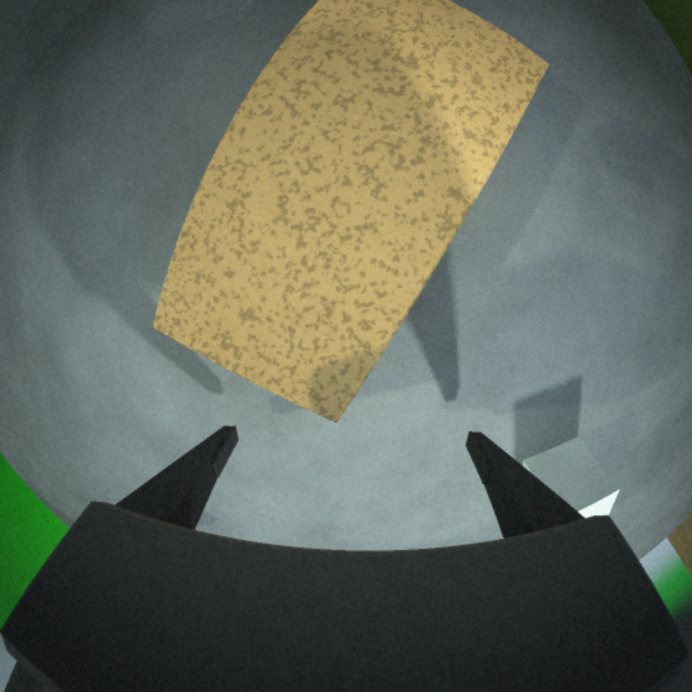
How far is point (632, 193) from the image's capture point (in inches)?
3.57

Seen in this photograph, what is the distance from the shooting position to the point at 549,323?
4.66 inches

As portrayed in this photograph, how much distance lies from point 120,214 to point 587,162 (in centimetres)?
21.5

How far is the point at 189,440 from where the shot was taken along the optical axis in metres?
0.150

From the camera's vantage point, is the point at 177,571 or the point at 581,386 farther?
the point at 581,386

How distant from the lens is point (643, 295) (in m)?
0.109

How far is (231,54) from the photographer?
0.261ft

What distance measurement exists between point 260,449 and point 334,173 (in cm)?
13.4

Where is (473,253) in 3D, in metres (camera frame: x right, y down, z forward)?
(0.050, -0.036, 0.110)

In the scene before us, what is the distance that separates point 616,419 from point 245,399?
0.222 metres

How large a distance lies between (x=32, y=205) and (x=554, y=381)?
12.26 inches

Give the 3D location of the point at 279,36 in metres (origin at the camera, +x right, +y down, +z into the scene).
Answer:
(-0.027, -0.126, 0.077)

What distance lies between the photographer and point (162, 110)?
0.289ft

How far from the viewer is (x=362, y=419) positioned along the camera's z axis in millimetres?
139

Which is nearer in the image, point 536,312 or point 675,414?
point 536,312

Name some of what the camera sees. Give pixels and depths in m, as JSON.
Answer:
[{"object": "box", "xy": [342, 192], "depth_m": 0.064}]

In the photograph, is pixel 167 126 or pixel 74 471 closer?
pixel 167 126

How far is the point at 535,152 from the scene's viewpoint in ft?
0.300
